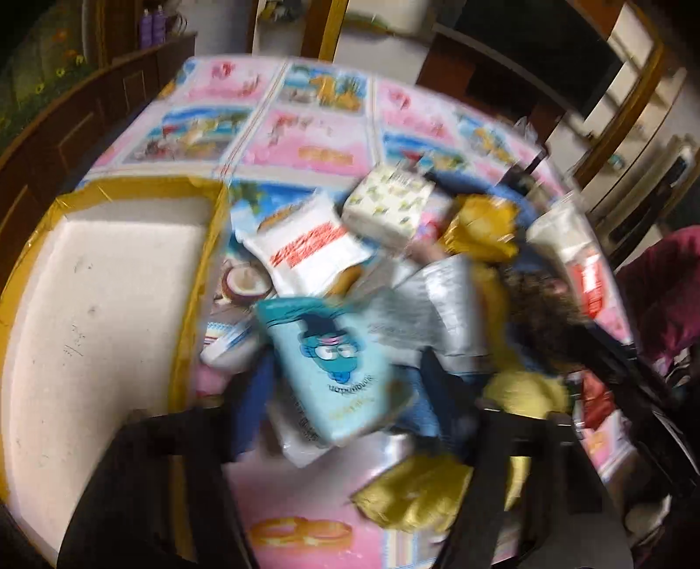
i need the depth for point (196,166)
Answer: 7.9 inches
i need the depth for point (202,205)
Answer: 6.0 inches
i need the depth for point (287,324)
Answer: 4.5 inches
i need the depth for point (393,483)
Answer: 4.7 inches
